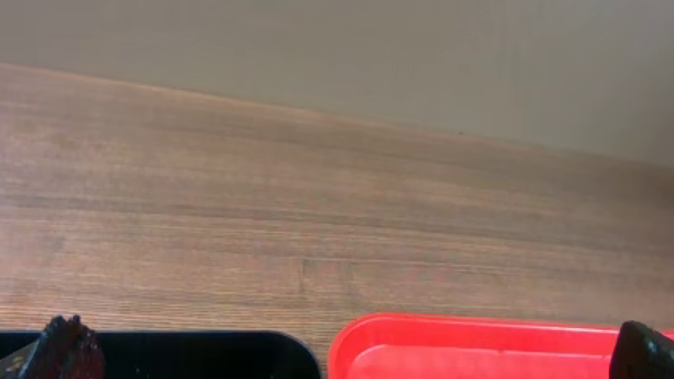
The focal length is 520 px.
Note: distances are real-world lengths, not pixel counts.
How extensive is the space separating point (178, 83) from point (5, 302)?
0.342 m

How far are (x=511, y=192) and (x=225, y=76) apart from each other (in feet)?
1.139

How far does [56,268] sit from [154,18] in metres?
0.317

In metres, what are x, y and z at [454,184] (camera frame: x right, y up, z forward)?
(0.126, 0.005, 0.546)

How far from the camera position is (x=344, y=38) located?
23.05 inches

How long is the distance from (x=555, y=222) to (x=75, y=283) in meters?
0.439

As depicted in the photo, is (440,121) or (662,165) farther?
(662,165)

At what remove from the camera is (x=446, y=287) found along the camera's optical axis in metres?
0.400

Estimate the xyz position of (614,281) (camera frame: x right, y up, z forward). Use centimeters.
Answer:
(25.3, -8.4, 46.0)

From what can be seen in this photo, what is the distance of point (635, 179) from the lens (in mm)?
681

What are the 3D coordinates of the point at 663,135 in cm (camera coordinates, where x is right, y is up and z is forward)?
(47.8, 7.9, 72.7)

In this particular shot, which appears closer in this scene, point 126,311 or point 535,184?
point 126,311

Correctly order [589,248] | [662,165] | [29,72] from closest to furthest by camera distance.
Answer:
[589,248]
[29,72]
[662,165]

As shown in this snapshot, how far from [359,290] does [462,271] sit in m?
0.099

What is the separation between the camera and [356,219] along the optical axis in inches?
17.69

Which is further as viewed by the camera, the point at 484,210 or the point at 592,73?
the point at 592,73

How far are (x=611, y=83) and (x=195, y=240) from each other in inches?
22.74

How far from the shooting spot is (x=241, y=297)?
13.53 inches

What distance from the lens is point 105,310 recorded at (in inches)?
12.20

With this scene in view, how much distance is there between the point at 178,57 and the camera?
571mm

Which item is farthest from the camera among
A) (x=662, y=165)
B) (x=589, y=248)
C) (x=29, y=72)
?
(x=662, y=165)

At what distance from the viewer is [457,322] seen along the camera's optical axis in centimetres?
34.1

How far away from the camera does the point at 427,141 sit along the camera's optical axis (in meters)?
0.622
